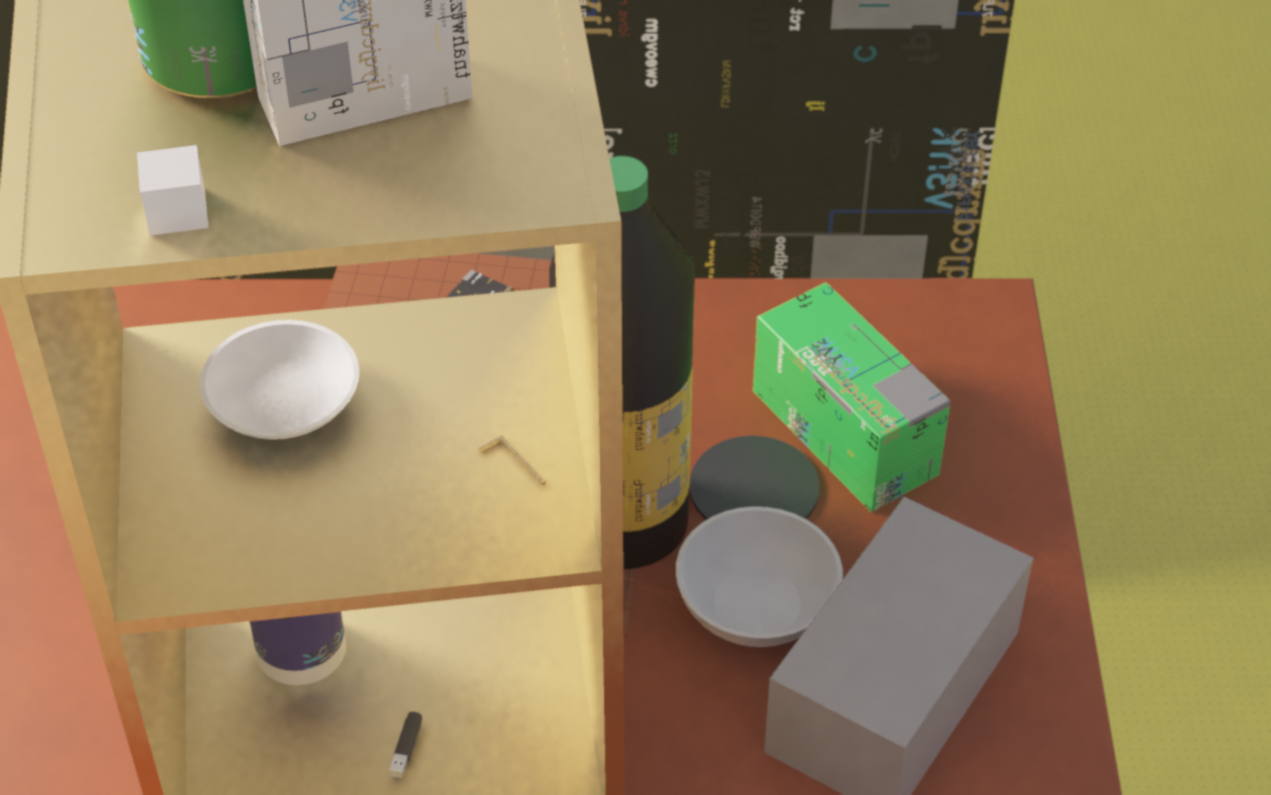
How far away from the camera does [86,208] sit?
3.305ft

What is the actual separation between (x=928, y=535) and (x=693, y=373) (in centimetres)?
26.9

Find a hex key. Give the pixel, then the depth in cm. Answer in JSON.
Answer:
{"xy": [514, 454], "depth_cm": 123.3}

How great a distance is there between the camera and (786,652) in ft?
4.804

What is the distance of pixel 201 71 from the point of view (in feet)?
3.414

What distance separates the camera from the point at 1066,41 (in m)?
3.064

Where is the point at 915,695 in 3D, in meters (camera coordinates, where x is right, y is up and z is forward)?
(0.165, -0.176, 1.345)

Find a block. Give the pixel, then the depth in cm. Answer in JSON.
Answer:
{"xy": [172, 190], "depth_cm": 97.9}

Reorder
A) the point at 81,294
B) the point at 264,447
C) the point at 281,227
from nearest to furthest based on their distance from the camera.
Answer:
the point at 281,227 → the point at 81,294 → the point at 264,447

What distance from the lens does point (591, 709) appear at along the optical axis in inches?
54.87

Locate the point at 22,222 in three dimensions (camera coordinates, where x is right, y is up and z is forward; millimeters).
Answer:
(-270, 77, 1000)

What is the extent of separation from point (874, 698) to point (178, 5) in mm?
593

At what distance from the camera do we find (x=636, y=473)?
4.720 ft

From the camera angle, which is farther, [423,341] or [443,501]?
[423,341]

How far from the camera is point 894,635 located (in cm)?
137.4

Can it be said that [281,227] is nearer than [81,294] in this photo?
Yes

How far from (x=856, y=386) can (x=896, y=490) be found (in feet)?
0.265

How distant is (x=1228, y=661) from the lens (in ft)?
7.780

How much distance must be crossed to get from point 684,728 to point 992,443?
12.71 inches
